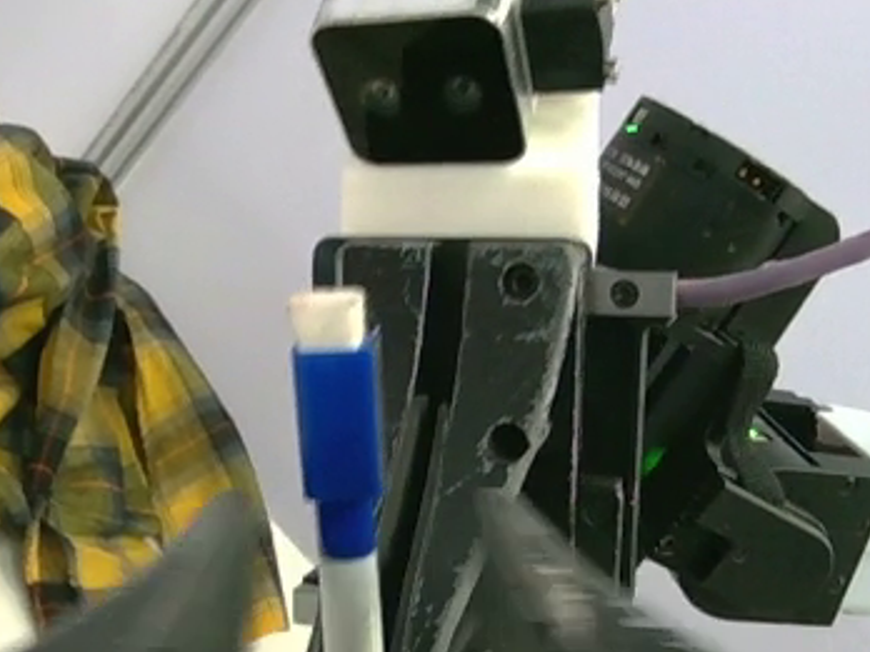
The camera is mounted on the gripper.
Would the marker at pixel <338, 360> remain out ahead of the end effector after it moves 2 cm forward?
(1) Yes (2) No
(2)
